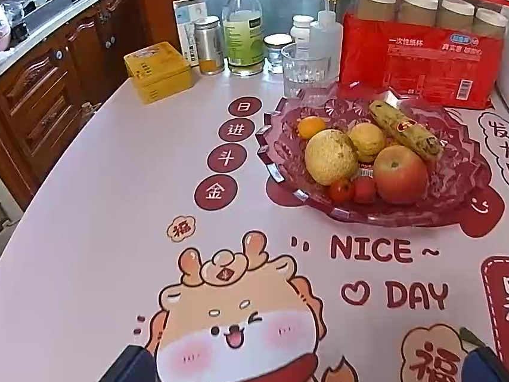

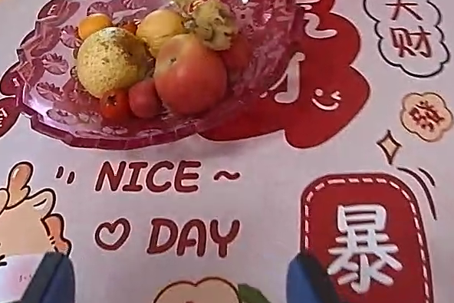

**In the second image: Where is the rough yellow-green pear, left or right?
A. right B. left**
B

